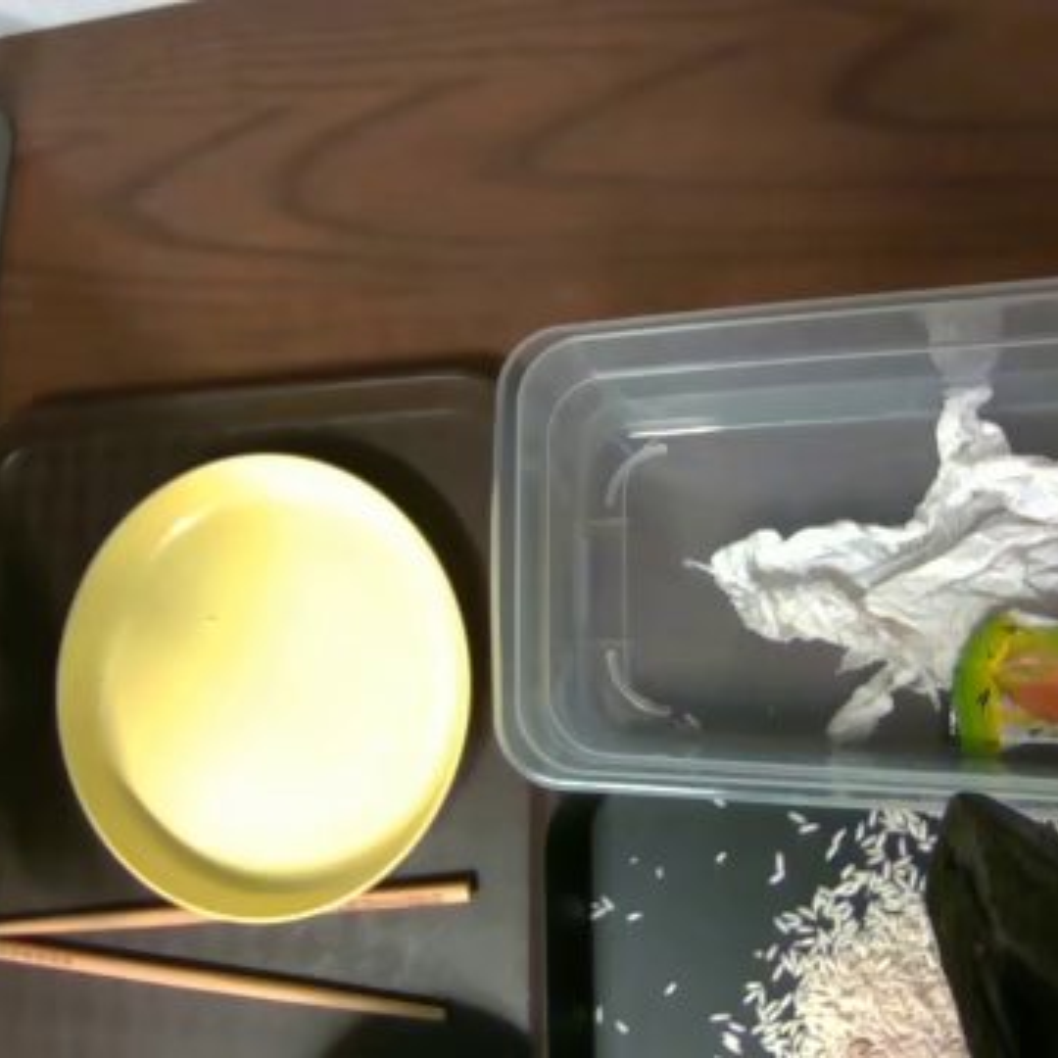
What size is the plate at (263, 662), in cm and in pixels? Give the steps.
Real size ≈ 18.7 cm
Opposite edges: (263, 456), (263, 921)
Size in the image = 921 − 456 = 465 px
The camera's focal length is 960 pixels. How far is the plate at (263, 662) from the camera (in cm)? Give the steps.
Distance from the camera = focal length × real size ÷ size in the image = 960 × 18.7 ÷ 465 = 38.6 cm
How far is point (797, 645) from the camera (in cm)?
33.8
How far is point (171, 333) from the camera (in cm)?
44.6
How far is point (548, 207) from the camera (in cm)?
39.8
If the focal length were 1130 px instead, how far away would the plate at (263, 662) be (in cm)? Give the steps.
Distance from the camera = focal length × real size ÷ size in the image = 1130 × 18.7 ÷ 465 = 45.4 cm
